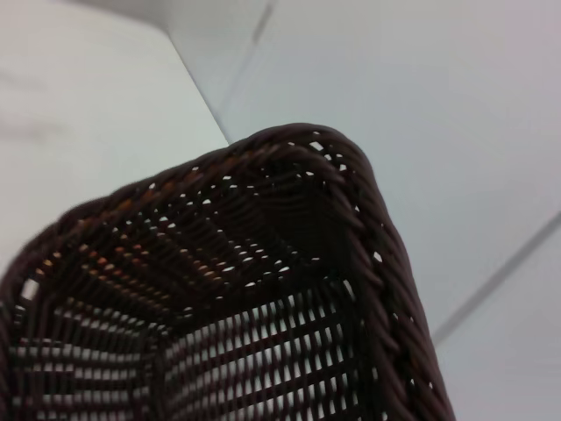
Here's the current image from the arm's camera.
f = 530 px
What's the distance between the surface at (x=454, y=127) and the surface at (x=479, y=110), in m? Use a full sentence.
The direct distance between the surface at (x=454, y=127) and the surface at (x=479, y=110) works out to 0.025 meters.
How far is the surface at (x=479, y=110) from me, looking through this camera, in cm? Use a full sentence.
Along the camera's viewing axis, the surface at (x=479, y=110) is 41.4 centimeters out.
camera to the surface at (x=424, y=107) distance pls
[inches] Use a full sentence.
The surface at (x=424, y=107) lies at roughly 17.9 inches from the camera.
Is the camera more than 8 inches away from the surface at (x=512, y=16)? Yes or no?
yes
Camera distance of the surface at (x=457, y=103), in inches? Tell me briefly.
The surface at (x=457, y=103) is at a depth of 16.9 inches.
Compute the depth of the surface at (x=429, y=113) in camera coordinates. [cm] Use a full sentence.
In this image, the depth of the surface at (x=429, y=113) is roughly 45.0 centimeters.
